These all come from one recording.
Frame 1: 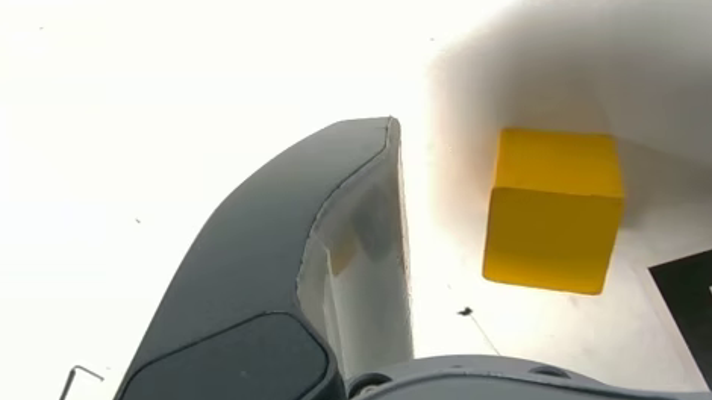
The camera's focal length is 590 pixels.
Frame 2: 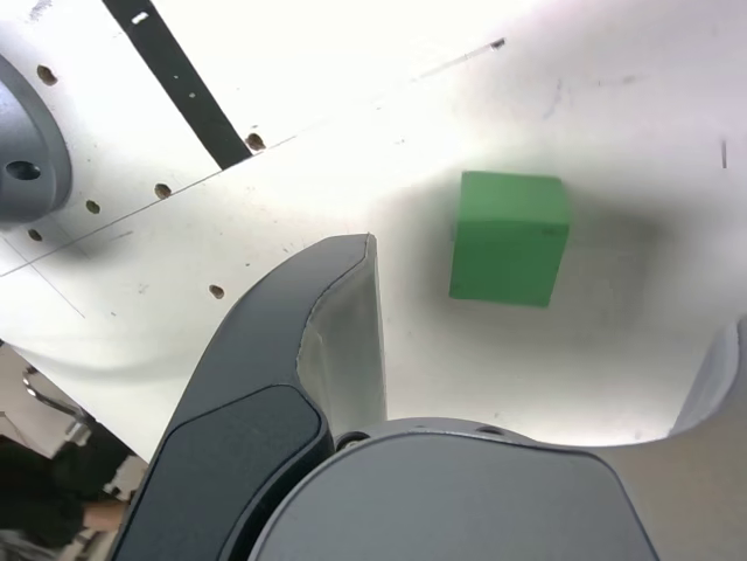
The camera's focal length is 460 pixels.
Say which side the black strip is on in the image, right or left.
left
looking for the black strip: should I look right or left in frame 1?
right
